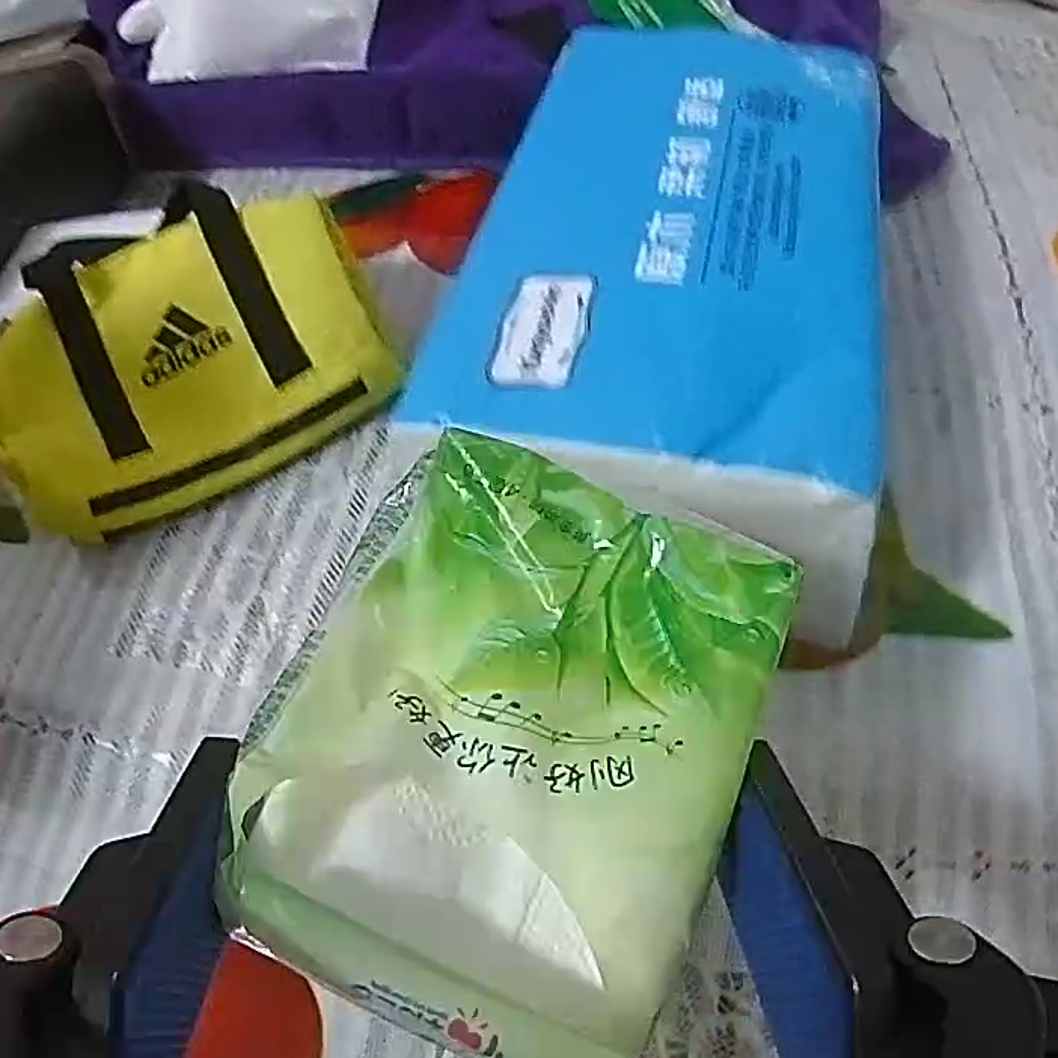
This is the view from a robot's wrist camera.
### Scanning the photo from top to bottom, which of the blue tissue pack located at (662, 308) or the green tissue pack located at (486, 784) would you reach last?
the green tissue pack

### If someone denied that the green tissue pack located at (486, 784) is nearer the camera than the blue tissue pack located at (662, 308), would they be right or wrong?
wrong

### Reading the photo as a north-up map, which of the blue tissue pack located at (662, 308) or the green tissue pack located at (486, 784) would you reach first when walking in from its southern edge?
the green tissue pack

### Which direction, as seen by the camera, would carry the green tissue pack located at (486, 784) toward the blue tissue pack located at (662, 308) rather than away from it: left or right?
right

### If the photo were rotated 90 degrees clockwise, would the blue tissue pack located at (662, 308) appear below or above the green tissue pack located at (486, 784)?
below

